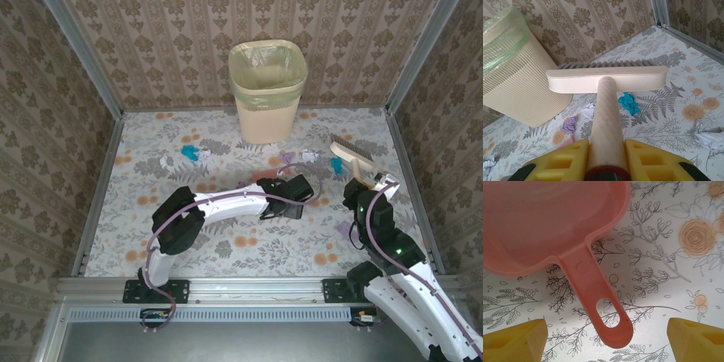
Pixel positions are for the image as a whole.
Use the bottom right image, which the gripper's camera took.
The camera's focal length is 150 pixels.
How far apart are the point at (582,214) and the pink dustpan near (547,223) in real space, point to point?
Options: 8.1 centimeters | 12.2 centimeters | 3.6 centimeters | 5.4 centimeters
3.6 centimeters
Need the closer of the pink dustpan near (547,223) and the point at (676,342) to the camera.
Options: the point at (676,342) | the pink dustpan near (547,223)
the point at (676,342)
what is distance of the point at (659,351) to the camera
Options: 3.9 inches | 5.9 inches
5.9 inches
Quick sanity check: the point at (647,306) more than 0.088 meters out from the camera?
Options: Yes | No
Yes
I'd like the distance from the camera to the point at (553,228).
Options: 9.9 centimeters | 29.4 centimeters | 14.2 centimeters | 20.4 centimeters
14.2 centimeters
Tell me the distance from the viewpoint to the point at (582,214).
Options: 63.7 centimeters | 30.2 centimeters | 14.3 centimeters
14.3 centimeters
